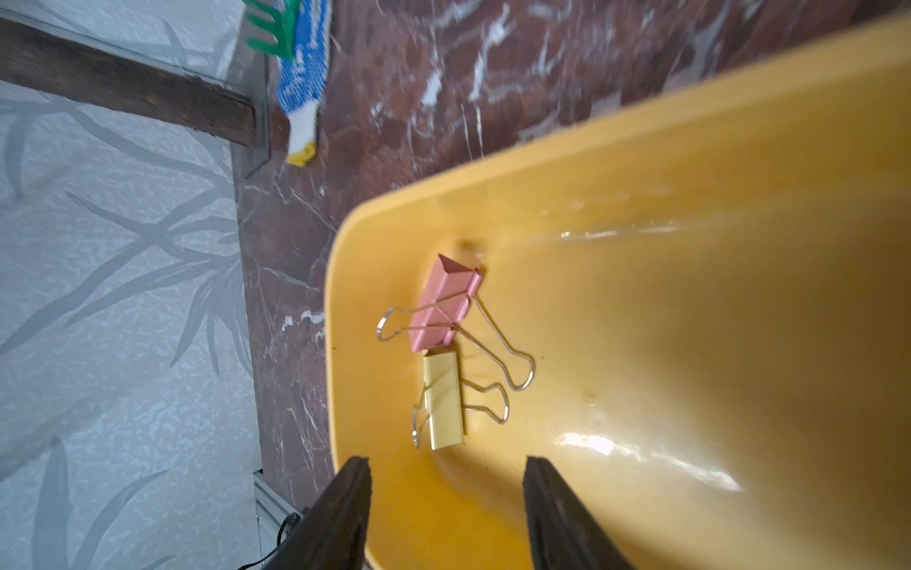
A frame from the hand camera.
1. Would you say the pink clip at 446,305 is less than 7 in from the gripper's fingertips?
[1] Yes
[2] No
1
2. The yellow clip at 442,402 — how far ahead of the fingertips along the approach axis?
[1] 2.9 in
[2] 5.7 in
1
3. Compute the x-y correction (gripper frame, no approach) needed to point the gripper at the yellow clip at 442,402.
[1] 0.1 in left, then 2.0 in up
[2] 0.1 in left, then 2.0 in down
2
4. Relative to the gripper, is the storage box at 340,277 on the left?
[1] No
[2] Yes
2
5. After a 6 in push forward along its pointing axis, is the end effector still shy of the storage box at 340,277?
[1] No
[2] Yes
1
